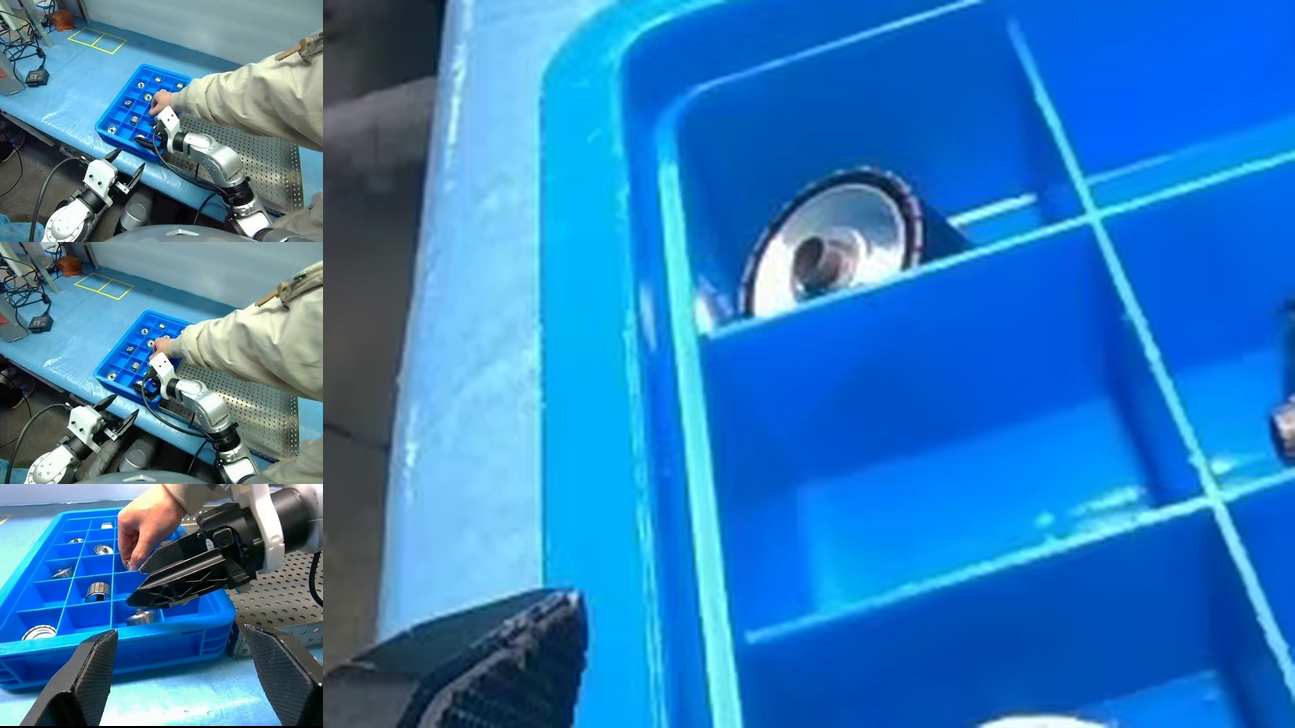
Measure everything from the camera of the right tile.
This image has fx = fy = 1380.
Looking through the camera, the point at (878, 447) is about 8 inches away.
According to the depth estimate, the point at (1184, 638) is 7 inches from the camera.
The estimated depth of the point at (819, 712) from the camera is 6 inches.
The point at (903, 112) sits 9 inches from the camera.
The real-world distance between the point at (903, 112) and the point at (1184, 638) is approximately 4 inches.
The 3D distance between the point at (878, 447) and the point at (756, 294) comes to 1 inch.
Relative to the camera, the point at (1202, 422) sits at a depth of 8 inches.
